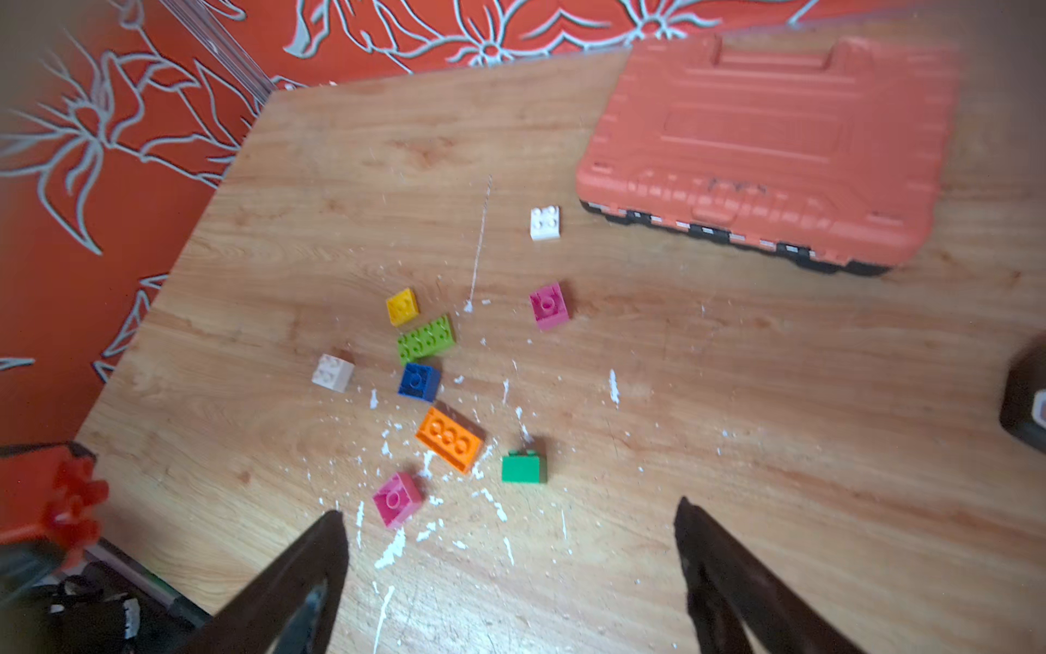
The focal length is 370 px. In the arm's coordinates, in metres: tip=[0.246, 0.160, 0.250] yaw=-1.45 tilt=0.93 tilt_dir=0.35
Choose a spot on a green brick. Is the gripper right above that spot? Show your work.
Green brick: at (430, 339)
Where the gripper would land: (600, 510)
Error right in the image ≈ -0.164 m
Error up in the image ≈ 0.153 m
Image right, in the arm's axes = (cos(yaw), sin(yaw)) = (cos(-1.45), sin(-1.45)) = (0.121, -0.993)
Image up, in the arm's axes = (-sin(yaw), cos(yaw)) = (0.993, 0.121)
Move = error right × image right + error up × image up = -0.164 × (0.121, -0.993) + 0.153 × (0.993, 0.121) = (0.132, 0.181) m
New position = tip + move = (0.246, 0.160) + (0.132, 0.181) = (0.378, 0.341) m
Length of the move = √(0.132² + 0.181²) = 0.224 m
Lined up (within 0.02 m)? 0.224 ≥ 0.02, so no
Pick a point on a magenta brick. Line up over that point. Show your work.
Magenta brick: at (397, 498)
Where the gripper would land: (600, 510)
Error right in the image ≈ -0.183 m
Error up in the image ≈ 0.007 m
Image right, in the arm's axes = (cos(yaw), sin(yaw)) = (cos(-1.45), sin(-1.45)) = (0.121, -0.993)
Image up, in the arm's axes = (-sin(yaw), cos(yaw)) = (0.993, 0.121)
Move = error right × image right + error up × image up = -0.183 × (0.121, -0.993) + 0.007 × (0.993, 0.121) = (-0.015, 0.183) m
New position = tip + move = (0.246, 0.160) + (-0.015, 0.183) = (0.231, 0.343) m
Length of the move = √((-0.015)² + 0.183²) = 0.184 m
Lined up already (within 0.02 m)? 0.184 ≥ 0.02, so no
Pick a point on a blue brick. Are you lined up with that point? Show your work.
Blue brick: at (419, 385)
Where the gripper would land: (600, 510)
Error right in the image ≈ -0.166 m
Error up in the image ≈ 0.104 m
Image right, in the arm's axes = (cos(yaw), sin(yaw)) = (cos(-1.45), sin(-1.45)) = (0.121, -0.993)
Image up, in the arm's axes = (-sin(yaw), cos(yaw)) = (0.993, 0.121)
Move = error right × image right + error up × image up = -0.166 × (0.121, -0.993) + 0.104 × (0.993, 0.121) = (0.083, 0.177) m
New position = tip + move = (0.246, 0.160) + (0.083, 0.177) = (0.329, 0.337) m
Length of the move = √(0.083² + 0.177²) = 0.195 m
Lined up (within 0.02 m)? 0.195 ≥ 0.02, so no
